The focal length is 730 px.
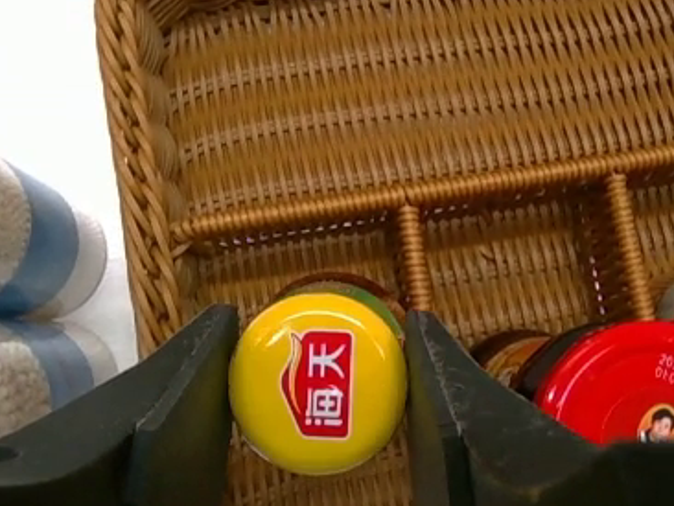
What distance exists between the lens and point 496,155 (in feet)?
1.091

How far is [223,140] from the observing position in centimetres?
32.7

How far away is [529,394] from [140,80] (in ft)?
0.601

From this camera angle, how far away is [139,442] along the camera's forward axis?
0.267ft

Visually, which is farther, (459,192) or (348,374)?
(459,192)

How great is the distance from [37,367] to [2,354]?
22 mm

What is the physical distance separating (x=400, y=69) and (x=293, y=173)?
0.231 ft

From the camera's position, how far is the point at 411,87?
1.096 ft

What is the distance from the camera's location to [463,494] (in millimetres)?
63

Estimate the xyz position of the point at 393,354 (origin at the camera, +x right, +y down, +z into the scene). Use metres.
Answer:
(0.010, 0.018, 0.131)

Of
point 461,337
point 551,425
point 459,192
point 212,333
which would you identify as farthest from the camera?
point 461,337

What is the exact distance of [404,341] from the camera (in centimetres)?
13.2

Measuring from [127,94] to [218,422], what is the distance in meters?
0.189

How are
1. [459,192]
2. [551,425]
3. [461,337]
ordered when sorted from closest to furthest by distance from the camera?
[551,425] → [459,192] → [461,337]

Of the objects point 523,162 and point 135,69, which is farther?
point 523,162

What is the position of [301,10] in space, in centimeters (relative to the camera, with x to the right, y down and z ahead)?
(-1.6, -11.2, 33.3)

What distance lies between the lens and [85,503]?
64 millimetres

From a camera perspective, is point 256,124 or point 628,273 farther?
point 256,124

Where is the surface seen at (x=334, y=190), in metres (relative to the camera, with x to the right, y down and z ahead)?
(-0.001, -0.028, 0.329)

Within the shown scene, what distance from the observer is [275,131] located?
329mm

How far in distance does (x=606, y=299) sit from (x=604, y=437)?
13.2 centimetres

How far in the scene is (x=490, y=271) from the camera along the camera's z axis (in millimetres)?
328
